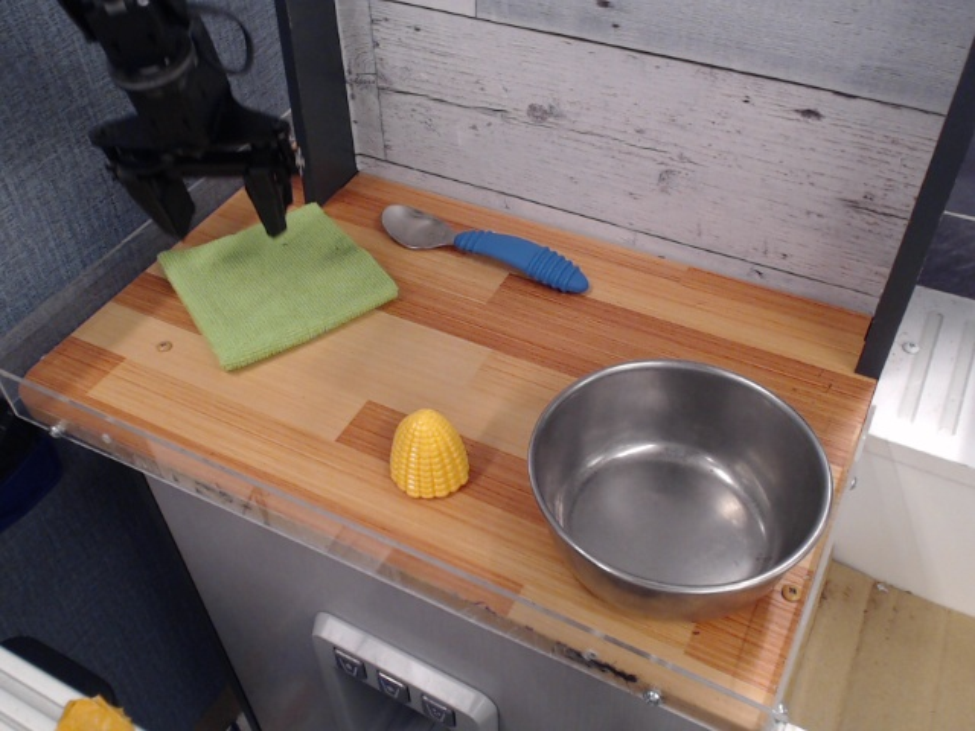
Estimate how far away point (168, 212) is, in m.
0.490
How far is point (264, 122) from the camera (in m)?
0.453
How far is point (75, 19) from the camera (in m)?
0.390
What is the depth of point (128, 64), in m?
0.407
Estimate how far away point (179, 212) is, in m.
0.502
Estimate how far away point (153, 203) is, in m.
0.480
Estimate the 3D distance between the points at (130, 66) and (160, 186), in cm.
8.4
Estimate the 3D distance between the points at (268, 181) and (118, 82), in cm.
8.2
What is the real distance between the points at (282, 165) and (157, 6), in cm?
9.5
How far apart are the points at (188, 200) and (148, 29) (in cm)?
13.0
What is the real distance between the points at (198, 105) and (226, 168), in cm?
4.0
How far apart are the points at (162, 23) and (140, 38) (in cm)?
1.2
